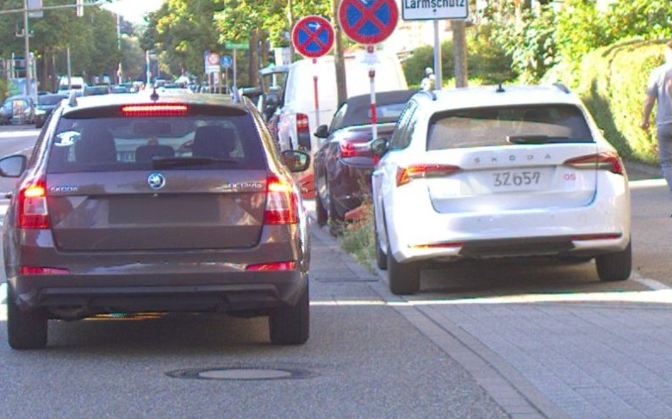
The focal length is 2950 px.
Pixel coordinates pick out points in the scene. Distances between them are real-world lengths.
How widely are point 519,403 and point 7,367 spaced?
325 cm

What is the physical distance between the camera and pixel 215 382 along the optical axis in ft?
49.3

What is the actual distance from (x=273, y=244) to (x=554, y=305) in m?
4.58

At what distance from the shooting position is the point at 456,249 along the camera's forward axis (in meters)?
20.6

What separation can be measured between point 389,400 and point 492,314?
5428 mm

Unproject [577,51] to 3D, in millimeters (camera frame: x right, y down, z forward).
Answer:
(4096, -2667, 50185)

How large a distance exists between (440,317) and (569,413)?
5.82 meters

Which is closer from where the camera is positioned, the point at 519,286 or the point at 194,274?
the point at 194,274

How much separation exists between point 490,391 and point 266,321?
2.68 meters

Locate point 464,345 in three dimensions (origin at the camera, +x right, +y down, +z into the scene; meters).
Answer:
(0.75, 0.78, 17.16)

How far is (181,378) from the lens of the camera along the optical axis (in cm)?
1523

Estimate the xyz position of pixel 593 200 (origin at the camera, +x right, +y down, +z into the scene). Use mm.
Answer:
(1779, -67, 20524)

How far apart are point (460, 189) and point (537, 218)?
0.58m

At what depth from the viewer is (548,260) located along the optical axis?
857 inches

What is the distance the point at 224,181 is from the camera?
15701 millimetres

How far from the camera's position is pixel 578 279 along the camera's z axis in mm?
22415

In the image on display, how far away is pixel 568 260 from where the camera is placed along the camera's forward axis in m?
21.7

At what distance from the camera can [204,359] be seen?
16355 mm

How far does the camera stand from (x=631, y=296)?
2024cm

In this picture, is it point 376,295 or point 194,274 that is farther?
point 376,295
